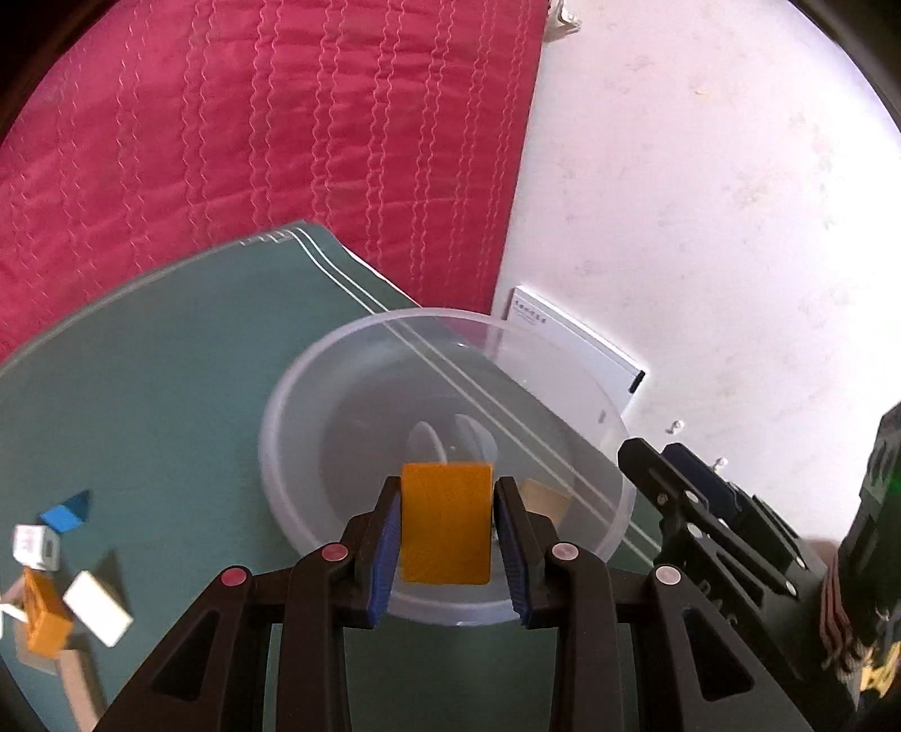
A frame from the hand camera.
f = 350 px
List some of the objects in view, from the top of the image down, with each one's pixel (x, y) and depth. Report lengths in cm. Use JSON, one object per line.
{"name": "white rectangular box", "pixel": [617, 373], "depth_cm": 73.9}
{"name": "clear plastic bowl", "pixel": [379, 393], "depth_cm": 24.2}
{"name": "wooden block", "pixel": [537, 497], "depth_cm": 17.9}

